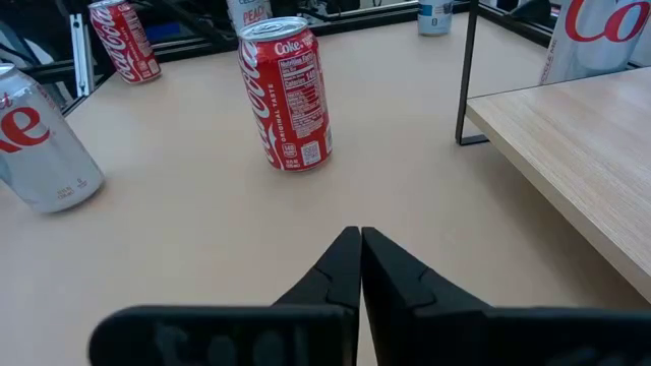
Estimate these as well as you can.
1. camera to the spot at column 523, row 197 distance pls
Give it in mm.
252 mm
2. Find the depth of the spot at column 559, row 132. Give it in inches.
9.0 in
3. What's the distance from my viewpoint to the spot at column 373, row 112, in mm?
386 mm
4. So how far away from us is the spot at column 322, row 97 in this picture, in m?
0.284 m
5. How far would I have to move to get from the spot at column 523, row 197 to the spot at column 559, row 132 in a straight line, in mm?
54 mm
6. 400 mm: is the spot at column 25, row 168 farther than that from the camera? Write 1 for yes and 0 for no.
0
